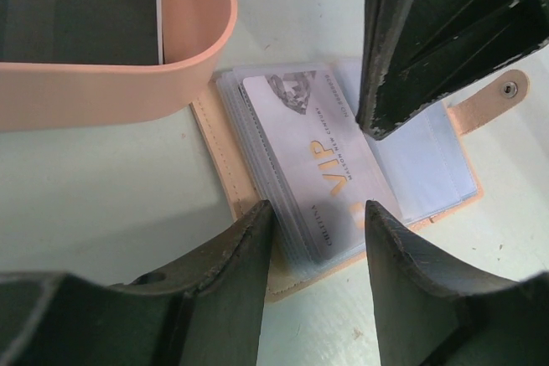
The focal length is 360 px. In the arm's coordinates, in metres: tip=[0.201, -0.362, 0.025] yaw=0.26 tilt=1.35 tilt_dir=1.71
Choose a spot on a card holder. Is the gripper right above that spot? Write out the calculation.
Card holder: at (476, 110)
Where the gripper would land: (315, 211)
Gap right in the picture ≈ 0.110 m
Gap up in the picture ≈ 0.080 m
Picture right, in the arm's axes = (cos(yaw), sin(yaw)) = (cos(0.26), sin(0.26)) = (0.966, 0.257)
Picture up, in the arm's axes = (-sin(yaw), cos(yaw)) = (-0.257, 0.966)
Move = gap right × picture right + gap up × picture up = 0.110 × (0.966, 0.257) + 0.080 × (-0.257, 0.966) = (0.086, 0.106) m
New position = tip + move = (0.201, -0.362) + (0.086, 0.106) = (0.287, -0.256) m
Length of the move = √(0.086² + 0.106²) = 0.136 m
Lined up (within 0.02 m)? 0.136 ≥ 0.02, so no
